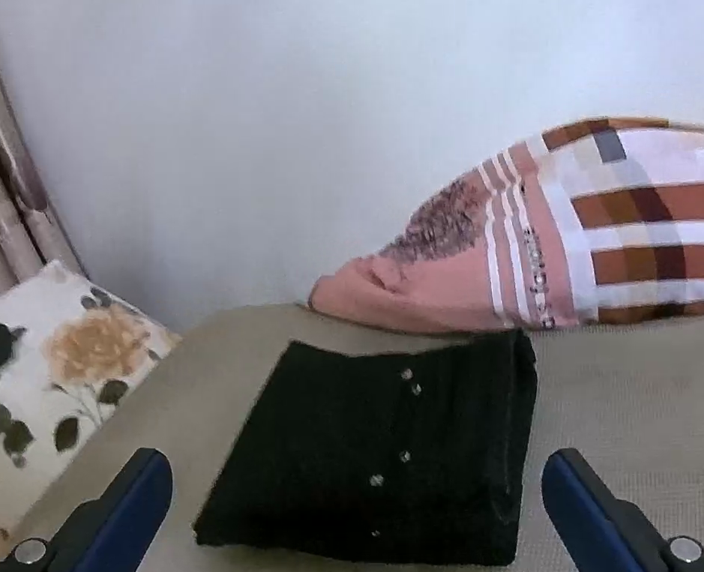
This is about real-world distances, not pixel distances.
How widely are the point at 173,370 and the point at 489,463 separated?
0.497 m

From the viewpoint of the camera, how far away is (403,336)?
525 millimetres

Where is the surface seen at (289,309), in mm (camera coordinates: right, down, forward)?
(-93, 34, 676)

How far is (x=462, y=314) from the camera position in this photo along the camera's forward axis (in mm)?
462

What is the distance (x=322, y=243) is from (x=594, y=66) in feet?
1.622

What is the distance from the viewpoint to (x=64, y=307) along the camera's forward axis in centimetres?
68.2

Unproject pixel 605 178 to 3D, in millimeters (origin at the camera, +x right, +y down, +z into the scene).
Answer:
(275, -121, 441)

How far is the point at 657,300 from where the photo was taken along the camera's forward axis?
373mm

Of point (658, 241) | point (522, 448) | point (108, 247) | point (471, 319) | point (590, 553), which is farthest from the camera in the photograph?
point (108, 247)

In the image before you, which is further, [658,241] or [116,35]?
[116,35]

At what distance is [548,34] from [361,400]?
0.485 meters

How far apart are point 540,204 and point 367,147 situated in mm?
275

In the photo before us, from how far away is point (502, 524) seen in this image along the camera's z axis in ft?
0.781

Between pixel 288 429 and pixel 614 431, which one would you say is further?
pixel 288 429

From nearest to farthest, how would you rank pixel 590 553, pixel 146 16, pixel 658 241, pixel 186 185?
pixel 590 553 → pixel 658 241 → pixel 146 16 → pixel 186 185

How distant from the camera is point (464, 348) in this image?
1.207ft

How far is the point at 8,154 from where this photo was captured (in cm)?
78.6

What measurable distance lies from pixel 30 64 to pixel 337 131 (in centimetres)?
74.8

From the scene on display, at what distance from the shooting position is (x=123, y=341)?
671mm

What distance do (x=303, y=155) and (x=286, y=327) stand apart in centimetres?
26.4

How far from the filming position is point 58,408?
544 millimetres

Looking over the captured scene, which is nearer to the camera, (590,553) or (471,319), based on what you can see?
(590,553)

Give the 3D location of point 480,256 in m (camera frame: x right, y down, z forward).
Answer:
(0.132, -0.032, 0.464)
